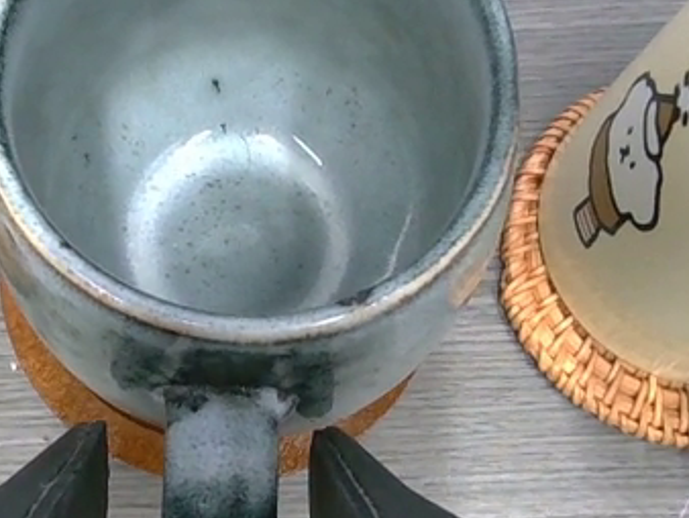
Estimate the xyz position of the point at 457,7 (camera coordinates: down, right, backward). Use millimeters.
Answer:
(-39, 17, -134)

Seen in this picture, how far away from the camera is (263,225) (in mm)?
180

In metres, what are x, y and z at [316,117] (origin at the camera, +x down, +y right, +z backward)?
(-0.029, -0.006, -0.173)

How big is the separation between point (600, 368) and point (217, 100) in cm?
11.4

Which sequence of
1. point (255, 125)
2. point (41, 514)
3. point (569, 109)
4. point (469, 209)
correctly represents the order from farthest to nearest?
point (569, 109) > point (255, 125) > point (469, 209) > point (41, 514)

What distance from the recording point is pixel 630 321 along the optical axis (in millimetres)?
188

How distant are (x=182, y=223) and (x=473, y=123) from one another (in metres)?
0.072

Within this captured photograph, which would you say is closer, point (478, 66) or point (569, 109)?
point (478, 66)

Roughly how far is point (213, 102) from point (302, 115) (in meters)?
0.019

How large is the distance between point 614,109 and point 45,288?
0.123 metres

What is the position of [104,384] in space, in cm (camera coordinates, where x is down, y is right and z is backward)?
(2.0, -3.8, -12.4)

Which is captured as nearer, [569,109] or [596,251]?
[596,251]

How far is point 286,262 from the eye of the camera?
0.178 metres

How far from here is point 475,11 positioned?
131 millimetres

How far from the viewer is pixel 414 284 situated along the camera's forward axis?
11.2 cm

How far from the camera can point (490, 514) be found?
19.9cm

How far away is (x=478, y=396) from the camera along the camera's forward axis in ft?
0.680

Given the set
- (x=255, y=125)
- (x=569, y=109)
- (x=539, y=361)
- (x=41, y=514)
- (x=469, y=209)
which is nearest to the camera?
(x=41, y=514)

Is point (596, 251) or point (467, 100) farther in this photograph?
point (596, 251)

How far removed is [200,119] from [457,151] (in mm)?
61

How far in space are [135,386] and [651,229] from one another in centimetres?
10.4

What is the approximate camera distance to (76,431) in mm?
132

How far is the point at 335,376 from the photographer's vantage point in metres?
0.120
